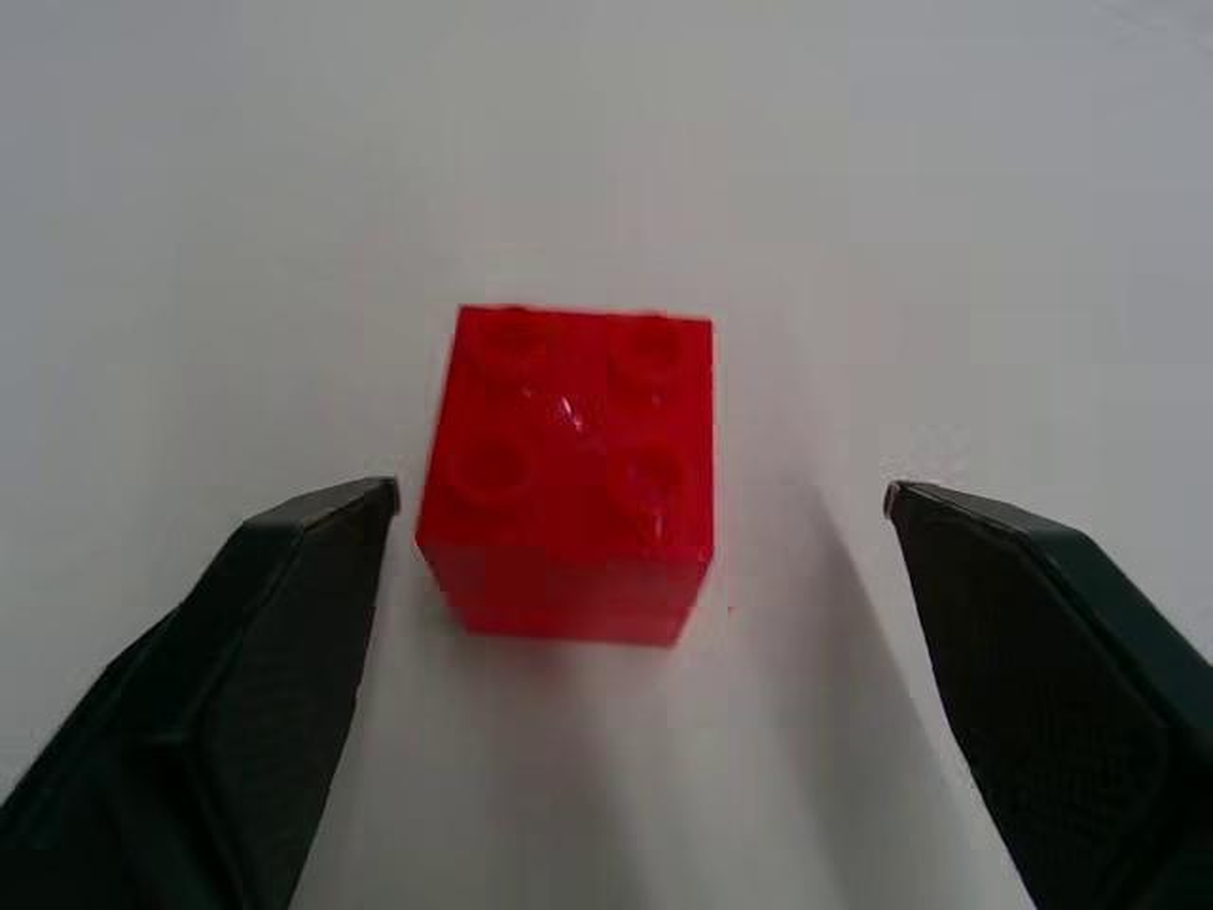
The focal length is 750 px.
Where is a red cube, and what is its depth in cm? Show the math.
Position in the image: (571, 473)
Edges: (429, 466), (713, 484)
Size in the image = sqrt((713 - 429)^2 + (484 - 466)^2) = 285 px
True size: about 3.2 cm
Distance from the camera = focal length * true size / size in the image = 750 * 3.2 / 285 = 8.4 cm
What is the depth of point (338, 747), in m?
0.078
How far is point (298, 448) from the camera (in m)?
0.126
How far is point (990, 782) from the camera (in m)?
0.075
